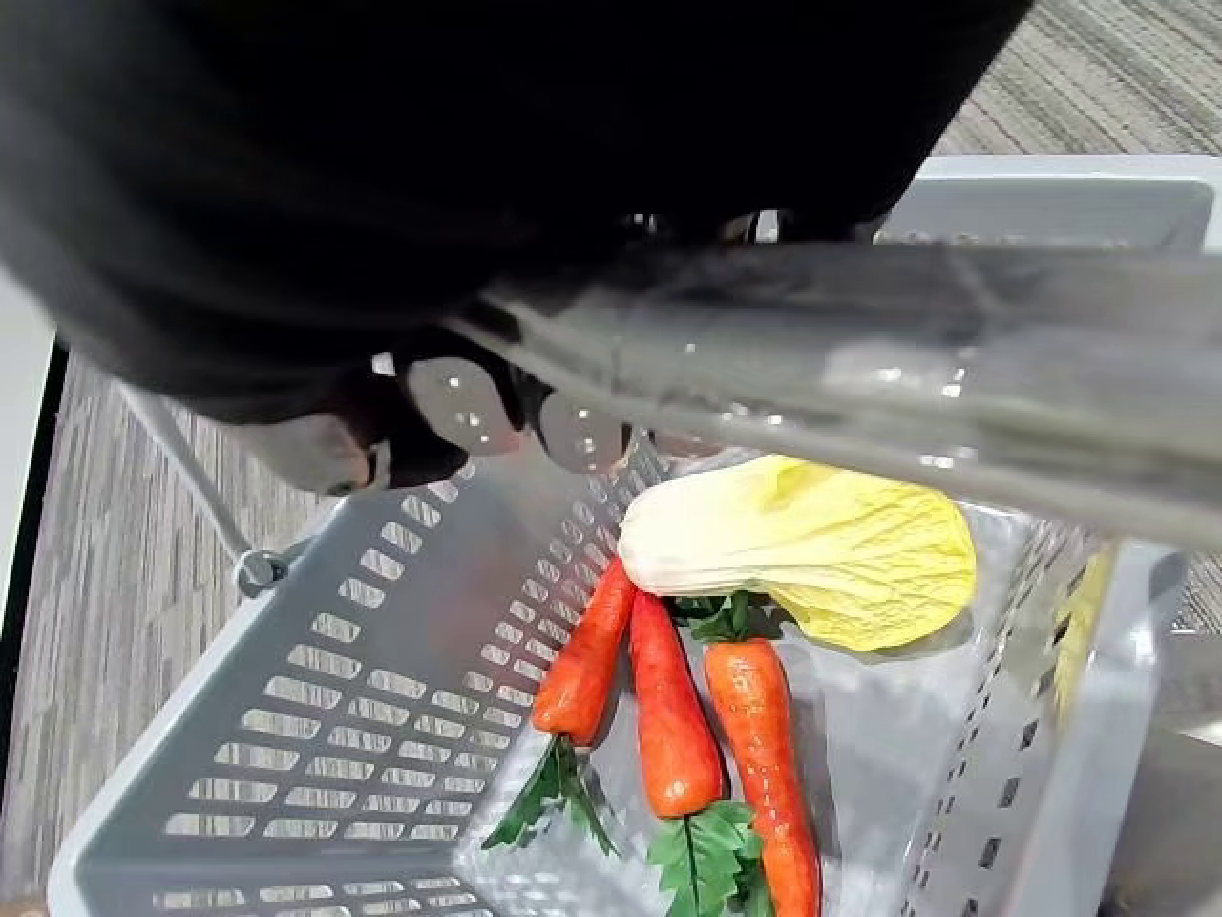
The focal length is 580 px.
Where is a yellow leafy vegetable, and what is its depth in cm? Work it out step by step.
Location: (867, 554)
Edges: (628, 508), (972, 587)
Size in the image = sqrt((972 - 628)^2 + (587 - 508)^2) = 353 px
Real size ≈ 17.0 cm
Distance = focal length * real size / size in the image = 580 * 17.0 / 353 = 27.9 cm
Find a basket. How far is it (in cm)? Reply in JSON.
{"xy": [329, 772], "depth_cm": 26.0}
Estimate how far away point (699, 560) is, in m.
0.31
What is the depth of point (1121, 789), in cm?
10.4
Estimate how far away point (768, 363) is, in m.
0.05
